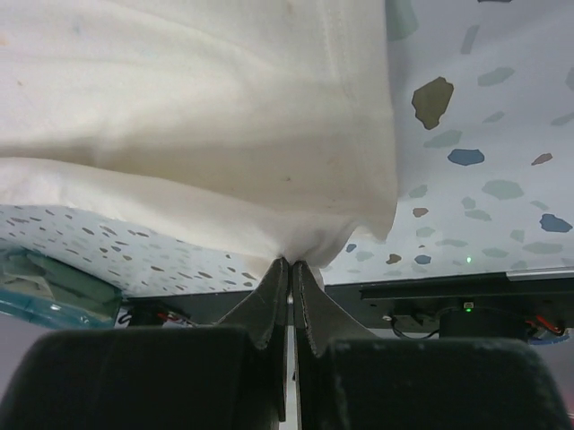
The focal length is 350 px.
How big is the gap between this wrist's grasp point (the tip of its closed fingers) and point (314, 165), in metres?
0.064

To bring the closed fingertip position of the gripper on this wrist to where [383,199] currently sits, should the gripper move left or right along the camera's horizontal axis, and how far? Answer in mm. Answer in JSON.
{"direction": "right", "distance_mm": 52}

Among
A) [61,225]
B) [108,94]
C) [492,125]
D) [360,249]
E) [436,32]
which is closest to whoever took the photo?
[436,32]

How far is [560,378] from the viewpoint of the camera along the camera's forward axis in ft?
1.292

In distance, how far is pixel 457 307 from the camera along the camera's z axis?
273mm

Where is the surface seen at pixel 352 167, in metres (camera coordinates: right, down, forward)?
(0.031, -0.028, 0.185)

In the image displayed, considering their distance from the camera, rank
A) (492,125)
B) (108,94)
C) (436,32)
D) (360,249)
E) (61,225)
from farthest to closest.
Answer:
(61,225) → (360,249) → (108,94) → (492,125) → (436,32)

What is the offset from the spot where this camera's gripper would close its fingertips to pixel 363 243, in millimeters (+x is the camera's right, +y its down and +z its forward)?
(53, -1, 114)

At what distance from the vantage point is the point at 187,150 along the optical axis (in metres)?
0.210

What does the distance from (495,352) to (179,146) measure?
204 mm

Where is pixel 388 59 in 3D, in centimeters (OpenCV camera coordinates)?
(3.6, -6.1, 13.3)

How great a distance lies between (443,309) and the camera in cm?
28.4

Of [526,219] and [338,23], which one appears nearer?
[338,23]

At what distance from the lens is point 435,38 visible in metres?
0.122

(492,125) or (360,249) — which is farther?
(360,249)

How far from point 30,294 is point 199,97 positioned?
0.558 m

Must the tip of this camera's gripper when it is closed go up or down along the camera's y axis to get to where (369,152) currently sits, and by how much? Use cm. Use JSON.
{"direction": "up", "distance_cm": 5.1}

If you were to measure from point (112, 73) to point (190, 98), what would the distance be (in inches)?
1.56

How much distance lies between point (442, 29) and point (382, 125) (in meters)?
0.046

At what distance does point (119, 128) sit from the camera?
0.210 m

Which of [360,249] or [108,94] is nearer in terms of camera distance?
[108,94]

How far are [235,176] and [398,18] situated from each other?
0.128 m

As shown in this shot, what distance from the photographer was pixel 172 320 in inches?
27.71

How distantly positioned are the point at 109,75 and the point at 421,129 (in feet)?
0.499

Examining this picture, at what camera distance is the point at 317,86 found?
0.487 feet

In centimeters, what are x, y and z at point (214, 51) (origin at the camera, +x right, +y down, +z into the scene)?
(-3.3, -7.0, 14.6)

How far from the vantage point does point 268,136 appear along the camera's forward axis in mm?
183
